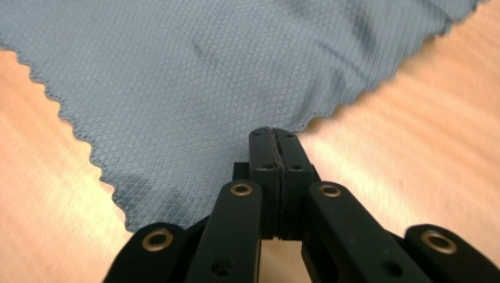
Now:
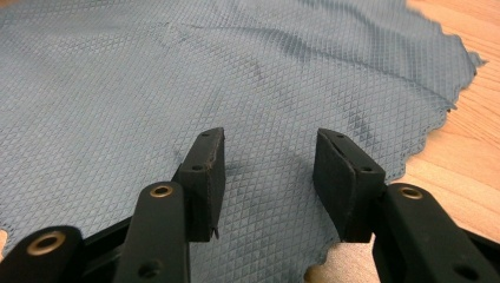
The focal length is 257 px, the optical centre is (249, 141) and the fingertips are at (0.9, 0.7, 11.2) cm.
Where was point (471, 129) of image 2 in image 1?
[461, 50]
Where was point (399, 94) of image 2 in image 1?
[405, 2]
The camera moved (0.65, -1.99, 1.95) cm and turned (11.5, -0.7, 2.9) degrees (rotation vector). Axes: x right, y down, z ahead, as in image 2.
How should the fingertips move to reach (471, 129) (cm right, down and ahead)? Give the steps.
Same point in image 1: (461, 50)
Lens distortion: small
With the camera's turn undone = (461, 50) rotated by (-11.5, 0.7, -2.9) degrees = (452, 94)
Parallax in y = 94 - 129 = -35 px
Pixels from centre = 94 - 141 = -47 px
Depth = (focal length × move down - pixels from centre × move ahead) / parallax = (257 × (-1.99) - (-47) × 1.95) / (-35) = (-511.43 - (-91.65)) / (-35) = -419.78 / (-35) = 12.0 cm
Right of the camera = (x - centre x) × depth / focal length = (471 - 249) × 12.0 / 257 = 10.4 cm
Down from the camera = (y - centre y) × depth / focal length = (129 - 141) × 12.0 / 257 = -0.6 cm
From the fingertips = (right, down, depth) - fingertips = (10.4, -0.6, 12.0) - (0.9, 0.7, 11.2) = (9.5, -1.3, 0.8) cm
Between the fingers? no
